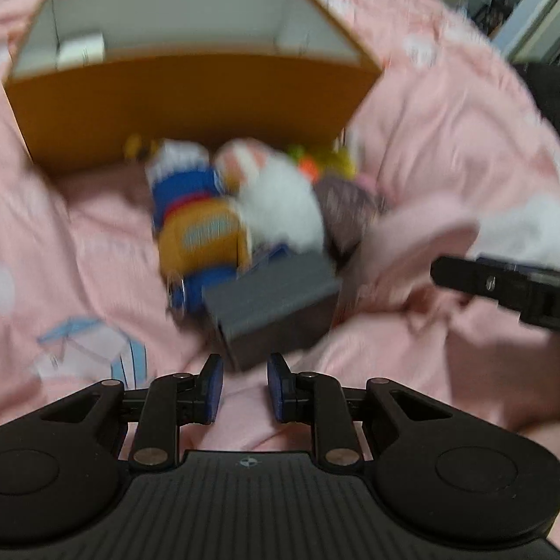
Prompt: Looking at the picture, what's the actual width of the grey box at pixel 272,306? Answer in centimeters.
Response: 7.2 cm

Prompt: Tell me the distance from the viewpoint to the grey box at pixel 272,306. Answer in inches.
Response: 6.5 in

